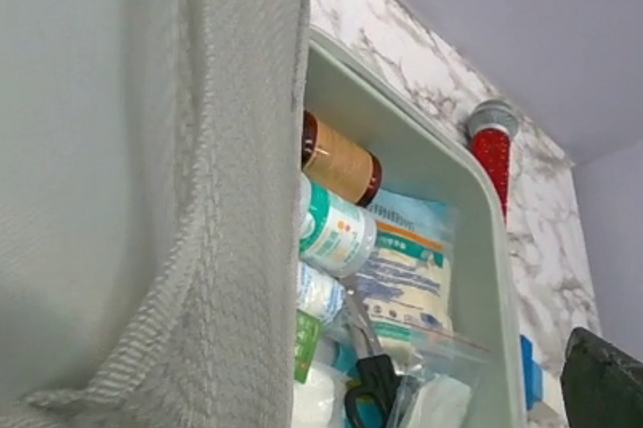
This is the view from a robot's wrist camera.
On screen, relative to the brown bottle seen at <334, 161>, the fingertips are lower.
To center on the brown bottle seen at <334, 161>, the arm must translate left.
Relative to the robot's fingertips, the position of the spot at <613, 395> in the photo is lower.
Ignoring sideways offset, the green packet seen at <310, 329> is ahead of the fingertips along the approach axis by 103 mm.
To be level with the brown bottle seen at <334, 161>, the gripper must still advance 203 mm.
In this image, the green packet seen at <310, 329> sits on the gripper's left.
